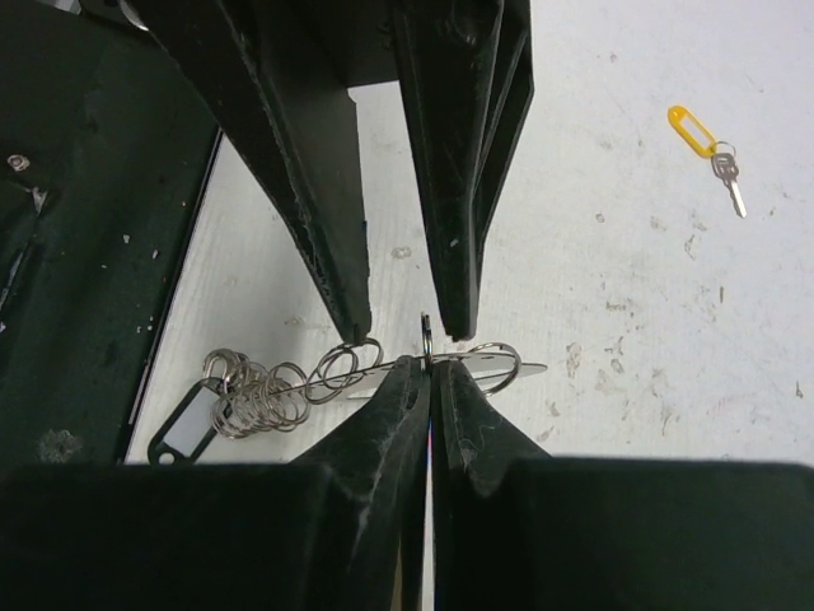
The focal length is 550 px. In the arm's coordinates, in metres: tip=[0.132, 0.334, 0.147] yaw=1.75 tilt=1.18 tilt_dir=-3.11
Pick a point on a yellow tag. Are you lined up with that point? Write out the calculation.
Yellow tag: at (684, 124)
Going straight down, the gripper lands at: (334, 415)
Offset right in the image ≈ 0.259 m
Offset up in the image ≈ 0.228 m
Image right, in the arm's axes = (cos(yaw), sin(yaw)) = (cos(1.75), sin(1.75)) = (-0.178, 0.984)
Image up, in the arm's axes = (-sin(yaw), cos(yaw)) = (-0.984, -0.178)
Move = offset right × image right + offset up × image up = 0.259 × (-0.178, 0.984) + 0.228 × (-0.984, -0.178) = (-0.270, 0.214) m
New position = tip + move = (0.132, 0.334) + (-0.270, 0.214) = (-0.138, 0.548) m
Length of the move = √((-0.270)² + 0.214²) = 0.345 m
Lined up (within 0.02 m)? 0.345 ≥ 0.02, so no
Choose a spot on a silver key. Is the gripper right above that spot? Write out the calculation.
Silver key: at (726, 171)
Going straight down, the gripper lands at: (334, 415)
Offset right in the image ≈ 0.295 m
Offset up in the image ≈ 0.194 m
Image right, in the arm's axes = (cos(yaw), sin(yaw)) = (cos(1.75), sin(1.75)) = (-0.178, 0.984)
Image up, in the arm's axes = (-sin(yaw), cos(yaw)) = (-0.984, -0.178)
Move = offset right × image right + offset up × image up = 0.295 × (-0.178, 0.984) + 0.194 × (-0.984, -0.178) = (-0.243, 0.256) m
New position = tip + move = (0.132, 0.334) + (-0.243, 0.256) = (-0.111, 0.590) m
Length of the move = √((-0.243)² + 0.256²) = 0.353 m
Lined up (within 0.02 m)? 0.353 ≥ 0.02, so no
